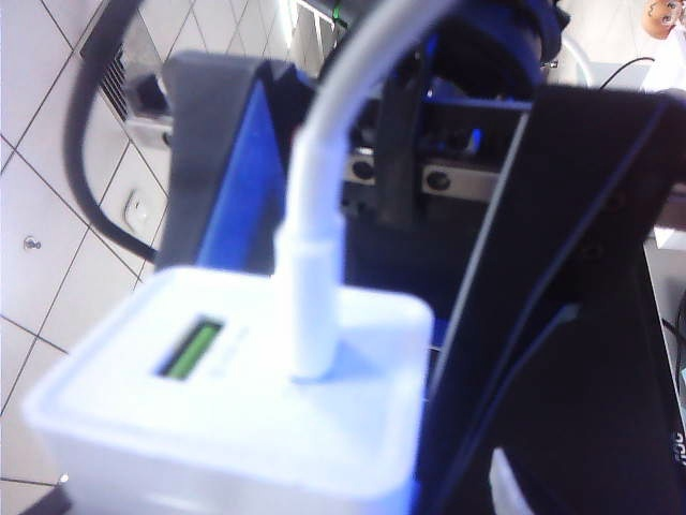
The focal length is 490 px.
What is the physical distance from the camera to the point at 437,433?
0.084 metres

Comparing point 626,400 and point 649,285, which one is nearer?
point 626,400

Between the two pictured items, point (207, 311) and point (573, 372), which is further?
point (573, 372)

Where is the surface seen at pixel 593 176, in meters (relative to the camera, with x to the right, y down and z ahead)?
(0.043, -0.015, 0.086)

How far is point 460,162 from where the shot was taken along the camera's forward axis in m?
0.130

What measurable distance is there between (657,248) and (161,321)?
0.674 meters

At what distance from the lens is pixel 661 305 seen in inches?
22.88

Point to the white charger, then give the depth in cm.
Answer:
[215, 420], 6.5 cm

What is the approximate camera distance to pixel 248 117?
112 millimetres

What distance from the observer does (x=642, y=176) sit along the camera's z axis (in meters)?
0.095

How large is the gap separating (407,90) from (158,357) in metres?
0.084

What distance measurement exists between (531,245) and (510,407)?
32.8cm

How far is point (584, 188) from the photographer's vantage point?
0.283ft

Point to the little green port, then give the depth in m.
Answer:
(191, 346), 0.073 m

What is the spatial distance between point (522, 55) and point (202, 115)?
88 millimetres

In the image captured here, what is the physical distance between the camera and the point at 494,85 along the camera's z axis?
0.134m

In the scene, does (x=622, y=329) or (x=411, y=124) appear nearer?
(x=411, y=124)

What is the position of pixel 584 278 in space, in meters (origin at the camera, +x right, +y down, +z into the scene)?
(0.050, 0.004, 0.105)

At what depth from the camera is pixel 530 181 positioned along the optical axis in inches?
3.41
